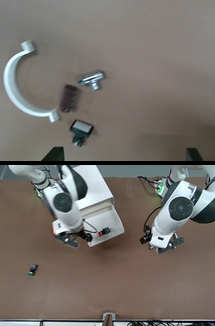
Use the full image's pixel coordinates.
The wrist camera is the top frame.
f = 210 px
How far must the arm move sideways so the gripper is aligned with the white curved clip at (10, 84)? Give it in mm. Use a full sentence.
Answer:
To line the gripper up with the white curved clip at (10, 84), it needs to move 296 millimetres left.
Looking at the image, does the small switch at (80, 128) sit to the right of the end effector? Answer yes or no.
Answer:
No
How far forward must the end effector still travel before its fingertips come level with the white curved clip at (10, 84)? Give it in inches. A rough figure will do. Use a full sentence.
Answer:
In the gripper's forward direction, the gap from the tips to the white curved clip at (10, 84) measures 13 inches.
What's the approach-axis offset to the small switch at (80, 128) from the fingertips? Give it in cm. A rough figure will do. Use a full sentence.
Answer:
The along-axis distance from the fingertips to the small switch at (80, 128) works out to 32 centimetres.
